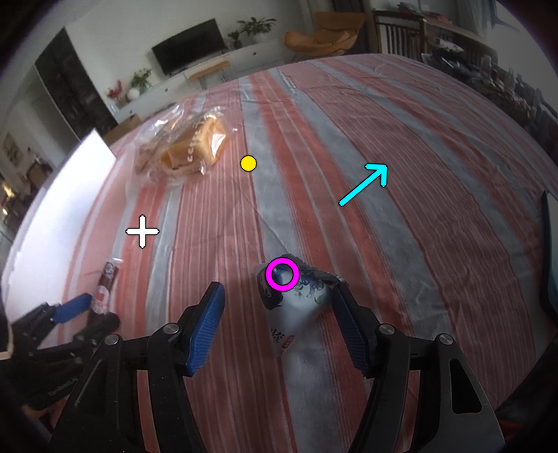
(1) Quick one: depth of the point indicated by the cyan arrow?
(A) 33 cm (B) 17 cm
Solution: B
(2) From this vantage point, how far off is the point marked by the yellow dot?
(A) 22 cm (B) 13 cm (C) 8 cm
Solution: A
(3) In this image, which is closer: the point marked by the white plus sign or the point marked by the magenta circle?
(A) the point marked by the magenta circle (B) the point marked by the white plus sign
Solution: A
